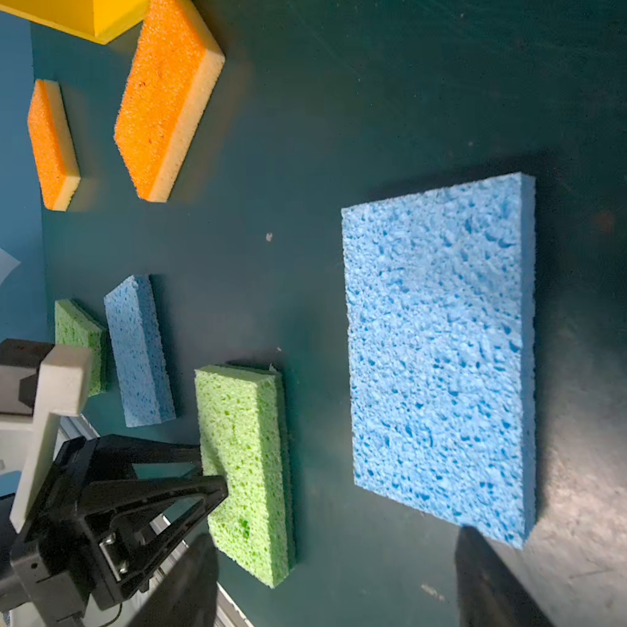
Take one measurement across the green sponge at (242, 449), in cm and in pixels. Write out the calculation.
Actual size ≈ 12.1 cm
Endpoints: (237, 367), (252, 574)
Size in pixels = sqrt((252 - 237)^2 + (574 - 367)^2) = 208 px
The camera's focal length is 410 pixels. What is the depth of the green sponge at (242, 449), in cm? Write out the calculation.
Distance = focal length * actual size / size in pixels = 410 * 12.1 / 208 = 23.9 cm
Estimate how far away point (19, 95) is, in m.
0.561
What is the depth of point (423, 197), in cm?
15.7
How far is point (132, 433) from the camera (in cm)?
42.1
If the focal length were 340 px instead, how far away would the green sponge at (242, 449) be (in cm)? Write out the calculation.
Distance = focal length * actual size / size in pixels = 340 * 12.1 / 208 = 19.8 cm
